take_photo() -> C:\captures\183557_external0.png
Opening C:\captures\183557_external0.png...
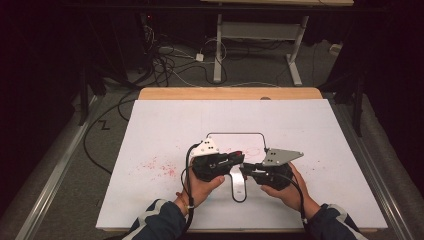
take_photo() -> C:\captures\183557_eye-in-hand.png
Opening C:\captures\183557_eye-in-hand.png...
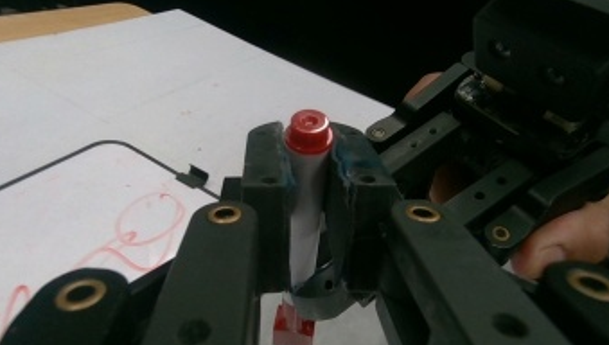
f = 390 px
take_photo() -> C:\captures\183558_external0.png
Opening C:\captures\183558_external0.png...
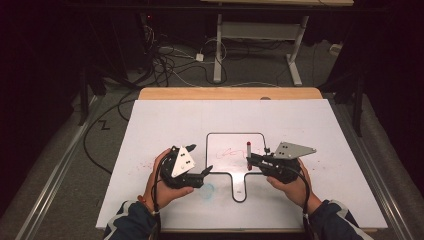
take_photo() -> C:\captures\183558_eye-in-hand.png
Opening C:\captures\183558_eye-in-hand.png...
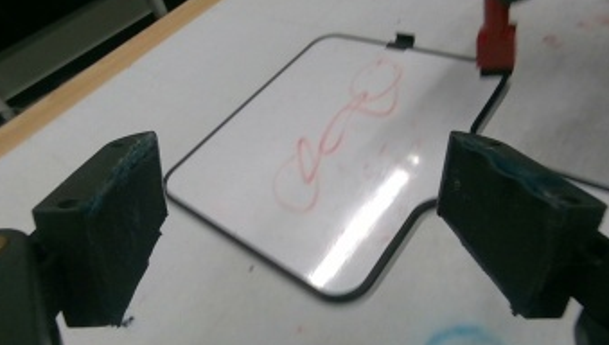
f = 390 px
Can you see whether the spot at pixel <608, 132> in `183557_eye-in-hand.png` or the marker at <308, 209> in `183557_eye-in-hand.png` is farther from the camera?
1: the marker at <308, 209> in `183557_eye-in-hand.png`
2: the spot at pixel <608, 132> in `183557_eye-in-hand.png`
2
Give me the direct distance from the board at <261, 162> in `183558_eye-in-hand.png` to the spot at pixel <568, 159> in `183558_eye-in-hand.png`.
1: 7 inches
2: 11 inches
1
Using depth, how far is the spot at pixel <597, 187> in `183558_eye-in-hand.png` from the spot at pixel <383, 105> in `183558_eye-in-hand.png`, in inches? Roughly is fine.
5 inches.
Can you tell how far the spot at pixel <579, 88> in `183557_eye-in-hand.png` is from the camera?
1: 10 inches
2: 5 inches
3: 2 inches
2
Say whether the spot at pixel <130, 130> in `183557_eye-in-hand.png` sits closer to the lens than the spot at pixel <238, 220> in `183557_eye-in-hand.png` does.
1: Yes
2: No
2
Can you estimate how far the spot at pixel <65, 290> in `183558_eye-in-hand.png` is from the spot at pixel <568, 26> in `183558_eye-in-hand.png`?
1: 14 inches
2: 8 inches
1
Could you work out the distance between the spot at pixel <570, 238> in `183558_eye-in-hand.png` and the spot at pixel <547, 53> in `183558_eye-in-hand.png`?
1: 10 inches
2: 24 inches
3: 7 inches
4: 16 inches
1
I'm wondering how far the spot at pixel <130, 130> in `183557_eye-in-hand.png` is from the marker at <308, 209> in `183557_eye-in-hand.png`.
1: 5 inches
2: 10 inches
2
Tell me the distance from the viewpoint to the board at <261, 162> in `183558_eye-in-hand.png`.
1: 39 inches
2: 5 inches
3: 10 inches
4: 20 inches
3
